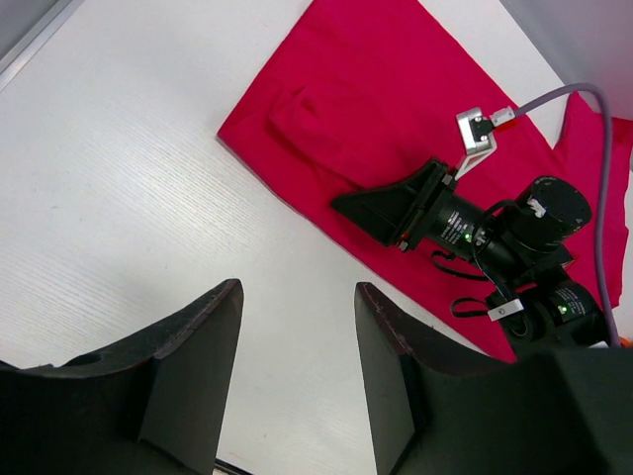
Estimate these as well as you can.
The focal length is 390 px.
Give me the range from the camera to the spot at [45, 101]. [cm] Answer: Somewhere near 34.5 centimeters.
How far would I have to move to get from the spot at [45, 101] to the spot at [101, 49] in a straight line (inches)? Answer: Close to 2.8 inches.
